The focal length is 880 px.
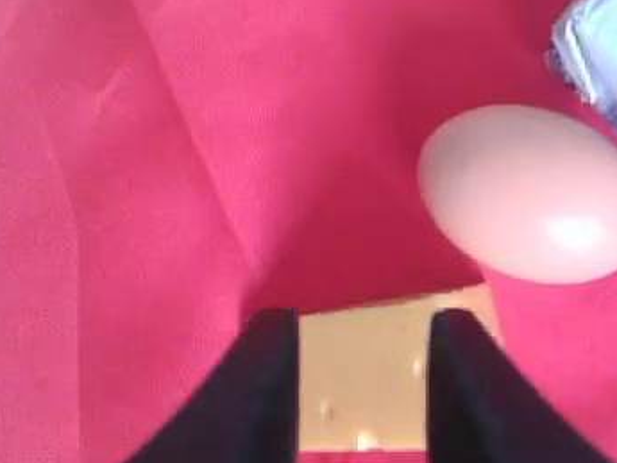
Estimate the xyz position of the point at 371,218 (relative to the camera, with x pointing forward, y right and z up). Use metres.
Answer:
(0.249, 0.018, 0.004)

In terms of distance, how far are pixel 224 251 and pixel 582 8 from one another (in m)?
0.12

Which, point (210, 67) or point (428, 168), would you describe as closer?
point (428, 168)

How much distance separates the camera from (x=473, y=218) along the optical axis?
8.52 inches

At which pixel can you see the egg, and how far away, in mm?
(533, 192), 210 mm

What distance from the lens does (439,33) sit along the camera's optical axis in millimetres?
251

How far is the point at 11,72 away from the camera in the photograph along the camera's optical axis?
0.26m

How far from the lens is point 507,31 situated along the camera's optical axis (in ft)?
0.81

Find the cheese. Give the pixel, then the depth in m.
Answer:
[367,385], 0.217 m

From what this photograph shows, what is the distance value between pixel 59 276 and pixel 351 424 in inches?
3.77

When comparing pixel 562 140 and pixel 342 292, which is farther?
pixel 342 292

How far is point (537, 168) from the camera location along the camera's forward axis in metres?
0.21

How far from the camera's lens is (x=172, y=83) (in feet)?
0.85

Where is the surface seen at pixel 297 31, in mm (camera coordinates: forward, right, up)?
(255, -3, 59)

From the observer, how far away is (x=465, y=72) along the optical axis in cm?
24.9

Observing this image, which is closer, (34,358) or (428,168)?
(428,168)

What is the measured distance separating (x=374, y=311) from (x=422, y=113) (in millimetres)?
66

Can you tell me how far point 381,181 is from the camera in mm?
250

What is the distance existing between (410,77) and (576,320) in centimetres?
8.2
